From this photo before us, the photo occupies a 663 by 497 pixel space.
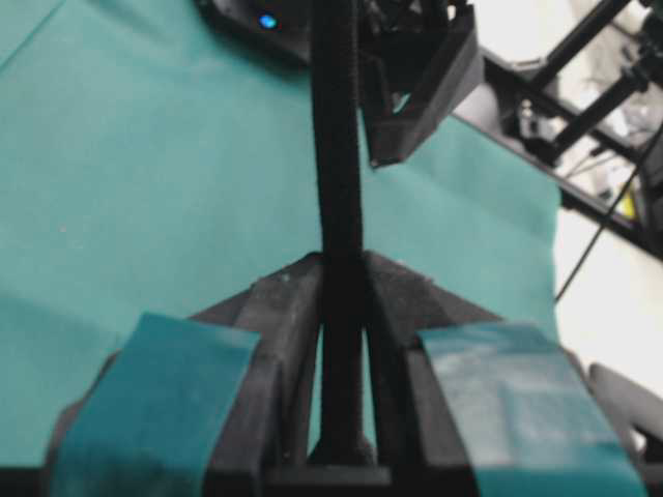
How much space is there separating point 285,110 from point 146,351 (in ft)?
1.571

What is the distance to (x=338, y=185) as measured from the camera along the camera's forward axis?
140mm

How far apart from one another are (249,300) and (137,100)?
1.259ft

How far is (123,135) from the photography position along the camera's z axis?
1.430ft

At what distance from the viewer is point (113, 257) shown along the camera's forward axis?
376 mm

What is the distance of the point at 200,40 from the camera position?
54.1 centimetres

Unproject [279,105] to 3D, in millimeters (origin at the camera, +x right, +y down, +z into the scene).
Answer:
(-34, -115, 545)

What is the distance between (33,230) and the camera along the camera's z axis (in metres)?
0.360

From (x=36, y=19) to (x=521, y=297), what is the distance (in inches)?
17.16

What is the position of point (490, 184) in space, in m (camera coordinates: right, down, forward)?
(0.168, -0.058, 0.652)

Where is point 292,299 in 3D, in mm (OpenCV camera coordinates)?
(-5, 10, 114)

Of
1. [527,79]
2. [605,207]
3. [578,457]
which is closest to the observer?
[578,457]

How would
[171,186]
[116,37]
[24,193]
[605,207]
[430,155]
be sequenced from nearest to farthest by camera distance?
[24,193], [171,186], [116,37], [430,155], [605,207]

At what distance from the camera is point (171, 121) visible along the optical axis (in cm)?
46.7

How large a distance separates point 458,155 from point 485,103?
8.82 inches

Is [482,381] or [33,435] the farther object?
[33,435]

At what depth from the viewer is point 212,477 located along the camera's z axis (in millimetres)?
63

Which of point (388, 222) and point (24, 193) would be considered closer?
point (24, 193)

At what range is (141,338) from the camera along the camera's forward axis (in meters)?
0.086

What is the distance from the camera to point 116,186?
40.7 centimetres

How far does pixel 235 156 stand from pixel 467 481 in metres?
0.432

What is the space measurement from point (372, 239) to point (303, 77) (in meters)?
0.176

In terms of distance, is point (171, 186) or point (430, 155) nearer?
point (171, 186)
